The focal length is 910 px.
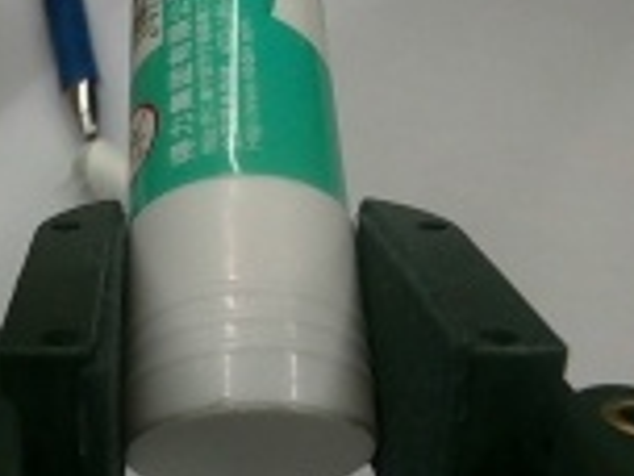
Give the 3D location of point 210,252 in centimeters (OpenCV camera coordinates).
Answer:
(-1.0, 0.1, 8.2)

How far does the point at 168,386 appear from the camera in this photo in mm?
77

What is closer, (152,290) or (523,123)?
(152,290)

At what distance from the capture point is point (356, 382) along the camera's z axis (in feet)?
0.269

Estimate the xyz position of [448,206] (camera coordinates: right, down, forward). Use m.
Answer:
(0.031, -0.007, 0.231)

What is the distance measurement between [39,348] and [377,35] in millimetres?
214

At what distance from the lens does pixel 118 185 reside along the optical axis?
215mm

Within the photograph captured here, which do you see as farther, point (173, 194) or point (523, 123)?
point (523, 123)

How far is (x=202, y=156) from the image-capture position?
88 millimetres

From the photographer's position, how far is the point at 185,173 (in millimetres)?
87

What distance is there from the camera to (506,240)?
226 millimetres

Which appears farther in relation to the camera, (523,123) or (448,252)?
(523,123)

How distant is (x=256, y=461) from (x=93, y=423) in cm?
2.1

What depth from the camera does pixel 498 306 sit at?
7.6cm

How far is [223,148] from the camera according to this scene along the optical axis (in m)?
0.088

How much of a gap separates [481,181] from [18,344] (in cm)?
18.2

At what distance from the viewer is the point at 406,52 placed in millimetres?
264

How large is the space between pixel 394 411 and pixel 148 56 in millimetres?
47

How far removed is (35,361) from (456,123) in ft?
0.638

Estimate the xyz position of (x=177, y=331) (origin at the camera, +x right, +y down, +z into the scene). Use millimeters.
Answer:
(-12, 8, 79)
